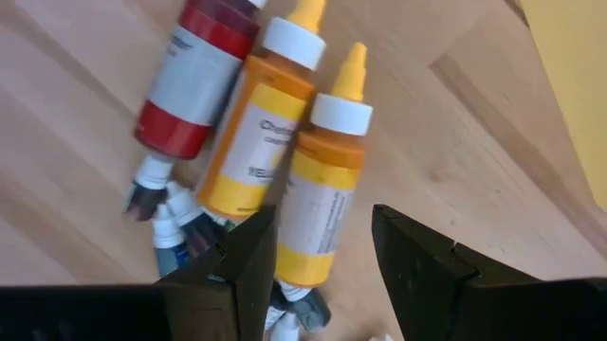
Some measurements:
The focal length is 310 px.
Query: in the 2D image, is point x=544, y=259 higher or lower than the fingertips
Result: lower
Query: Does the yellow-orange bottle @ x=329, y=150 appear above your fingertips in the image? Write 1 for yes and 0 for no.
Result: 1
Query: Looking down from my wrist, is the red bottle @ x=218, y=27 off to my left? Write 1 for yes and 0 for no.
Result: 1
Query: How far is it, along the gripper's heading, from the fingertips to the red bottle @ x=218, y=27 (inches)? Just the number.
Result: 1.9
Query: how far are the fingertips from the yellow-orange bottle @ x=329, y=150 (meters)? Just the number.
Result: 0.039
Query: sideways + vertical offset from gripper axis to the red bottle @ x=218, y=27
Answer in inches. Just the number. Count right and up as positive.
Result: -1.8, 2.6
